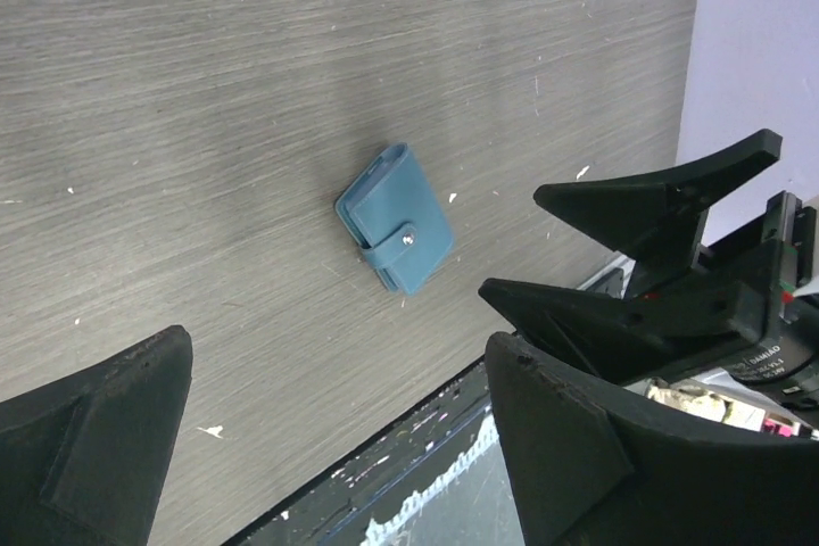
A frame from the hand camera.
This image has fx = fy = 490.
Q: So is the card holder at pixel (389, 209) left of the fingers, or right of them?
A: right
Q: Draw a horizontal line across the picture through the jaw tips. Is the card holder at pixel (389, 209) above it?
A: yes
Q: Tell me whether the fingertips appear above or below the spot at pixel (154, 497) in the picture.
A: above
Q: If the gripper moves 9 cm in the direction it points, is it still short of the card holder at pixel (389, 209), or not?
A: yes
